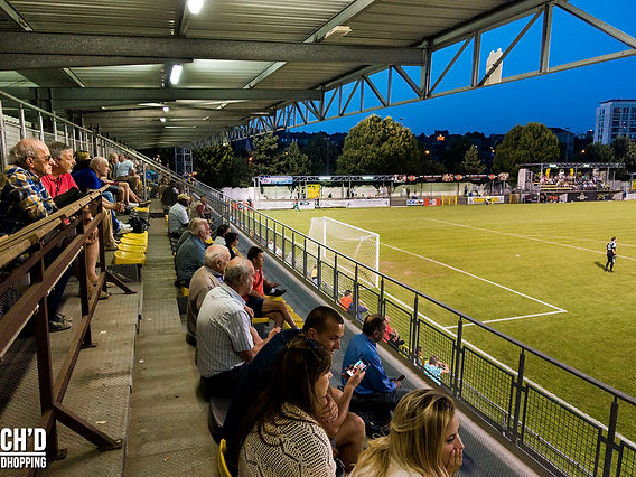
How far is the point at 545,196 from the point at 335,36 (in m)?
55.5

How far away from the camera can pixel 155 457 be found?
2.97 m

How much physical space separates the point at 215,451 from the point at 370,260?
15646 millimetres

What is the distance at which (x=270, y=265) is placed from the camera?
1298 centimetres

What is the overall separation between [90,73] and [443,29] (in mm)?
6565

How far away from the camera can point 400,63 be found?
296 inches

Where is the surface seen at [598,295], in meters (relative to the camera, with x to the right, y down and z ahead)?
(8.93, 1.80, 15.28)

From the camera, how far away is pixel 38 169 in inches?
142

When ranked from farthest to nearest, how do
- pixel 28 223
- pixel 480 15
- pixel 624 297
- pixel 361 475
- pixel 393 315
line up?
pixel 624 297
pixel 393 315
pixel 480 15
pixel 28 223
pixel 361 475

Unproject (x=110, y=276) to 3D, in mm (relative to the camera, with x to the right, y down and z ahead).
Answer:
(-2232, 403, 5169)

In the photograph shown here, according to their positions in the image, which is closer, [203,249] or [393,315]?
[203,249]

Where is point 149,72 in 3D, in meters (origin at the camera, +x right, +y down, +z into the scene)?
(-3.26, -3.21, 9.30)

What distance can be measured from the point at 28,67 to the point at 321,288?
654cm

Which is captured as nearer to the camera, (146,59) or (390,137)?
(146,59)

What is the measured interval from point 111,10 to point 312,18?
2.41 m

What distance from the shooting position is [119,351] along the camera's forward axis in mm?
3656

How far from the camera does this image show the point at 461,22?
661 centimetres

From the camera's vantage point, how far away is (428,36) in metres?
7.26

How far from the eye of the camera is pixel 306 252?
11219 mm

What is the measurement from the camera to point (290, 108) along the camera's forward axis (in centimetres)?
1544

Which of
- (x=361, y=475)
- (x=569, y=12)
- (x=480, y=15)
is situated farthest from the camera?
(x=480, y=15)

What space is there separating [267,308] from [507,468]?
280 centimetres

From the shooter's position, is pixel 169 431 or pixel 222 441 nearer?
pixel 222 441
